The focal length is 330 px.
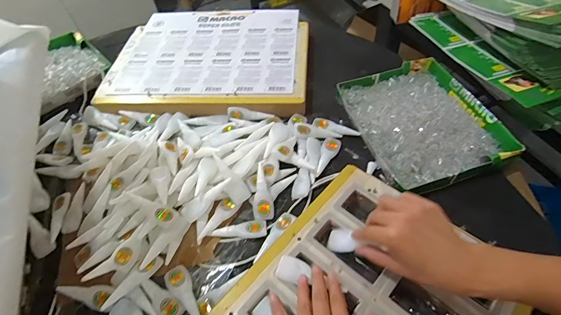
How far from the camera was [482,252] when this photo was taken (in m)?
0.329

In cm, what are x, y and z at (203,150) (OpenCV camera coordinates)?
(-12.4, -1.2, 53.0)

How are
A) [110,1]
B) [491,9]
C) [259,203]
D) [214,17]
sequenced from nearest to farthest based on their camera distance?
[259,203] → [491,9] → [214,17] → [110,1]

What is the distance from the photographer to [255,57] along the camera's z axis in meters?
0.687

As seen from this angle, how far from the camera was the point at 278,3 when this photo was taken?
8.086ft

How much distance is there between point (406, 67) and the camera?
645 mm

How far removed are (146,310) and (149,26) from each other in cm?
64.1

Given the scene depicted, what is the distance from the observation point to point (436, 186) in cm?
49.8

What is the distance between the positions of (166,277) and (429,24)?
684mm

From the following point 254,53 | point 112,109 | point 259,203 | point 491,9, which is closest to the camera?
point 259,203

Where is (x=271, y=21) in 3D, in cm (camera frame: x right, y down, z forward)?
(-2.0, -31.7, 76.0)

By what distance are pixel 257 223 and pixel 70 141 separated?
401 millimetres

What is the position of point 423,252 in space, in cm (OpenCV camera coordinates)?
(14.2, 9.5, 32.5)

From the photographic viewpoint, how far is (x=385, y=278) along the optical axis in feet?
1.306

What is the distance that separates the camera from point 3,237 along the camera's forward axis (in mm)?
347

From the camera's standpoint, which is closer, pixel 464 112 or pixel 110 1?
pixel 464 112

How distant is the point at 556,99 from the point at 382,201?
36.4 cm

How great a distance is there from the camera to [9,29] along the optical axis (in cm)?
51.1

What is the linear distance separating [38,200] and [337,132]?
1.686 feet

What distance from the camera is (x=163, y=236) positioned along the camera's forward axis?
0.451 metres

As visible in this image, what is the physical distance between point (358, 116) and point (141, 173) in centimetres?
38.8

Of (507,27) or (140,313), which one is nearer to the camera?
(140,313)
